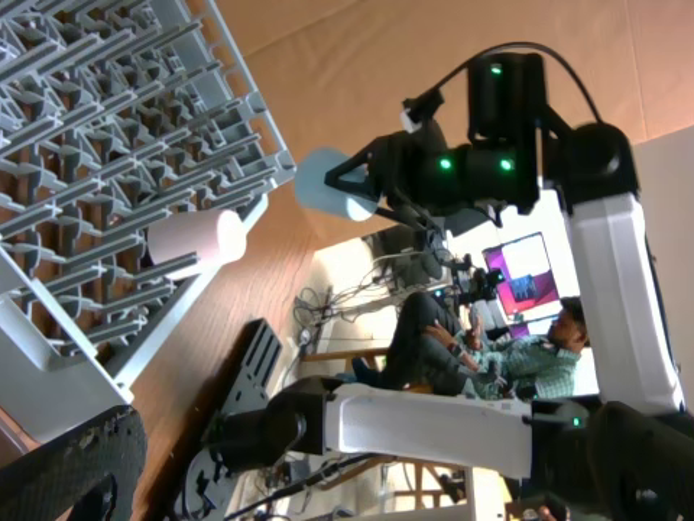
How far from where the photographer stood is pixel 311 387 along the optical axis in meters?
0.49

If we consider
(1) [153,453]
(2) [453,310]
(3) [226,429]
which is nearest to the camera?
(1) [153,453]

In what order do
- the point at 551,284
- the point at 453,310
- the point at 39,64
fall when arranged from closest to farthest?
the point at 39,64 < the point at 453,310 < the point at 551,284

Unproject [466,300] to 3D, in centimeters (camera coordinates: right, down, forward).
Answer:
(64.2, 21.3, 249.6)

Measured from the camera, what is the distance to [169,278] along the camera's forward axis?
526mm

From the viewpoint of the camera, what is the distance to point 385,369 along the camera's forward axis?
2304mm

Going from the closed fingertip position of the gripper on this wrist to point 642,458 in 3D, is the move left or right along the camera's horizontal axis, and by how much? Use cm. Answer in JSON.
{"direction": "right", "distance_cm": 4.6}

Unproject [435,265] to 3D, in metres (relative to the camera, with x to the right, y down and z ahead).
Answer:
(0.525, 0.030, 2.742)

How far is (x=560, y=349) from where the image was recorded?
6.993 ft

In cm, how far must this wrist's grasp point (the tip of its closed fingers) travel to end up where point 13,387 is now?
35.5

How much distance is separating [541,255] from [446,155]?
267.3 cm

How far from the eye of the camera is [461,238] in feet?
9.70

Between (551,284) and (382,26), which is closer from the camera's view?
(382,26)

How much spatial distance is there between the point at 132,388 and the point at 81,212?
0.18 meters

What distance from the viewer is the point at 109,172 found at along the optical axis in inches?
17.43

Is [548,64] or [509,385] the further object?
[509,385]

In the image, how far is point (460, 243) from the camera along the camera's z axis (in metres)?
2.97

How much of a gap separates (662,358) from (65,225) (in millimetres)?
538

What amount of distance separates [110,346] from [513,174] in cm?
41.2

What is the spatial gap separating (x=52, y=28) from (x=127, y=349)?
0.33 m

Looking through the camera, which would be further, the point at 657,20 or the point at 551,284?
the point at 551,284

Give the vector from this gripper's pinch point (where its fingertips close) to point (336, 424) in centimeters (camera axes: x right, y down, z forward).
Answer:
(-1.4, 13.0, 37.3)

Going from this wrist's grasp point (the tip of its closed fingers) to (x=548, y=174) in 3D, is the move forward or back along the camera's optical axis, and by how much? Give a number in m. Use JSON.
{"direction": "forward", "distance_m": 0.286}

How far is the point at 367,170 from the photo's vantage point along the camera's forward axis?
46.1cm

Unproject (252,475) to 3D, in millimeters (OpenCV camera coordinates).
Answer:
(-108, 246, 541)

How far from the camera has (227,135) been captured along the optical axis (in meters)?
0.74

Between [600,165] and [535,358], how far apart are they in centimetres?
196.8
